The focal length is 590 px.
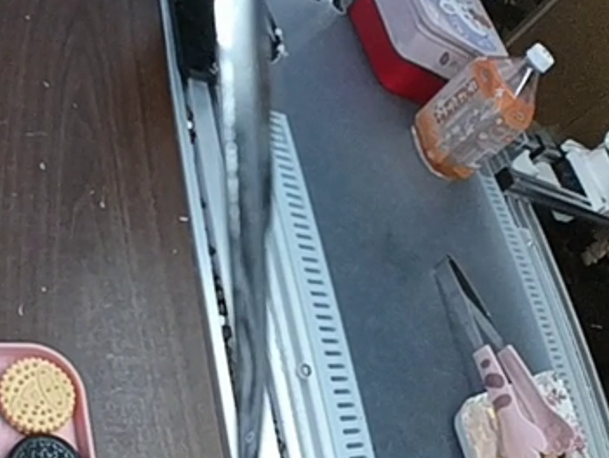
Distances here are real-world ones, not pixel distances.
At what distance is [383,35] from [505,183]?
27.3cm

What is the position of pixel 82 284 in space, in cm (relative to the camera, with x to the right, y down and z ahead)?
(-15.2, 3.8, 38.1)

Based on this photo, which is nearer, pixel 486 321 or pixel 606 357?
pixel 486 321

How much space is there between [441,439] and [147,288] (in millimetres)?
292

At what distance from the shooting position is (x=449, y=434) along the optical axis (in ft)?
1.658

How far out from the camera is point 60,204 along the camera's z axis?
0.402 meters

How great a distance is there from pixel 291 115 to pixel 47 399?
0.399 metres

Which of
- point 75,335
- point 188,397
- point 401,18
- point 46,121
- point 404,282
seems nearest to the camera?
point 75,335

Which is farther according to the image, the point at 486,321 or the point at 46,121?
the point at 486,321

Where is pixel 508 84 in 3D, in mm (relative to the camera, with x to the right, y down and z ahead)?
(235, -164, 632)

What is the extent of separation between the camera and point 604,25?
2442 millimetres

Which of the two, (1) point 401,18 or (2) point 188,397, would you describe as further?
(1) point 401,18

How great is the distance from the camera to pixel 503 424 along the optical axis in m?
0.515

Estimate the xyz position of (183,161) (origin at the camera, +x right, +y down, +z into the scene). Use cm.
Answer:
(-10.4, -5.9, 49.7)

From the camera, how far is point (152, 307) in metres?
0.404

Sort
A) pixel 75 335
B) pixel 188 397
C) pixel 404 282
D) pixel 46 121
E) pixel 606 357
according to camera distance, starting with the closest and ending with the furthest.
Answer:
pixel 75 335 → pixel 188 397 → pixel 46 121 → pixel 404 282 → pixel 606 357

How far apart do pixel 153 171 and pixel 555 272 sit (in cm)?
59.1

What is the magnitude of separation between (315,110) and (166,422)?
39.8 cm

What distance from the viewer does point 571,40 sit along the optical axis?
2598mm

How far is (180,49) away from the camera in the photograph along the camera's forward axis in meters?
0.566

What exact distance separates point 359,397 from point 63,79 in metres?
0.369

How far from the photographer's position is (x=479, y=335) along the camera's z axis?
565 mm

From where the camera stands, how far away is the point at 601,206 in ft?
3.157
